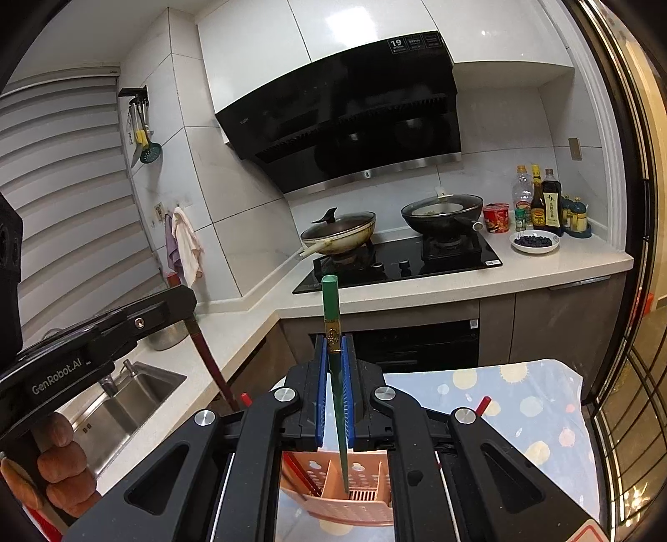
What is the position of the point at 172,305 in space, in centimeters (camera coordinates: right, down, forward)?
(-8.7, 1.4, 11.9)

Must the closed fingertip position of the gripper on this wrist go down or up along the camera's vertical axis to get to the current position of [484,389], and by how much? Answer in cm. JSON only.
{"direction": "down", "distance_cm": 17.3}

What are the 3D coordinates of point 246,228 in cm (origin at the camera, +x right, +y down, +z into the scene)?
(-36.5, -21.3, 100.7)

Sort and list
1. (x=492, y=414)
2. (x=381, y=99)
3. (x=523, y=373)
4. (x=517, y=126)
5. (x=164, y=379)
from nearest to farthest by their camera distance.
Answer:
(x=492, y=414)
(x=523, y=373)
(x=164, y=379)
(x=381, y=99)
(x=517, y=126)

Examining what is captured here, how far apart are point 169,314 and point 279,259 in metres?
1.114

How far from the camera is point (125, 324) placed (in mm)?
87

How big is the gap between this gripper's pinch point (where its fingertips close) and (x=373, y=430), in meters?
0.062

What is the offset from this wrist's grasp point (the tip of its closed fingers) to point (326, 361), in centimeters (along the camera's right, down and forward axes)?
(-0.5, -0.3, -2.5)

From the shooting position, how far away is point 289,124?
0.826m

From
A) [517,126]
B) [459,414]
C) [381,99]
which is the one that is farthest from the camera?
[517,126]

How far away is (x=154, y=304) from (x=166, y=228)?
989 mm

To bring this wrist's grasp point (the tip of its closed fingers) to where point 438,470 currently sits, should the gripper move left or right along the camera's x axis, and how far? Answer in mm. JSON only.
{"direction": "right", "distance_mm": 24}

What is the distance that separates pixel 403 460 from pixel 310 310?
2.634 feet

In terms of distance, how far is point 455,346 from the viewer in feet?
2.503

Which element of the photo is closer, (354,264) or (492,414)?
(492,414)

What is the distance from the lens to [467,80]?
2.468 feet

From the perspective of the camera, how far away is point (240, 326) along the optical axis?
2.745 ft

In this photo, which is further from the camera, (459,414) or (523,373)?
(523,373)

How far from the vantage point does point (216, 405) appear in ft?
1.918

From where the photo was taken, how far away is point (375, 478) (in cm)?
26.9

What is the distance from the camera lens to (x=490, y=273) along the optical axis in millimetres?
680

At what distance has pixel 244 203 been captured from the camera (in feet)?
3.299

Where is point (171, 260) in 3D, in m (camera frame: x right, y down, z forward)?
(-0.663, -0.080, 0.895)

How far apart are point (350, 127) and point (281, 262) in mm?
693

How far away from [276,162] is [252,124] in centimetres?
26.7

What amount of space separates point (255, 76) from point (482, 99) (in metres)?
0.987

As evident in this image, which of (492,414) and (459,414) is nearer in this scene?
(459,414)
